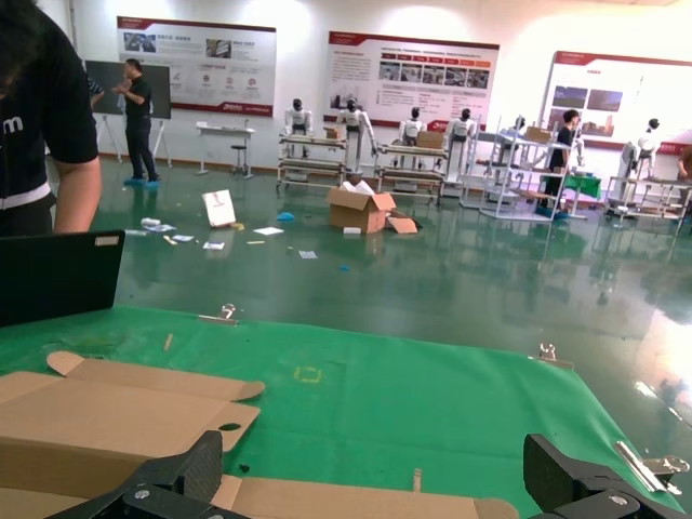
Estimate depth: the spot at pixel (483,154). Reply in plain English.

Looks like 509 cm.

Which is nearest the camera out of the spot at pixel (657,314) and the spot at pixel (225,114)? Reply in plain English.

The spot at pixel (657,314) is closest.

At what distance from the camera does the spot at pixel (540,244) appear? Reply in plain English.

Maybe 426 cm.

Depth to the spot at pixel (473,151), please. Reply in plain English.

Roughly 504 cm from the viewpoint.

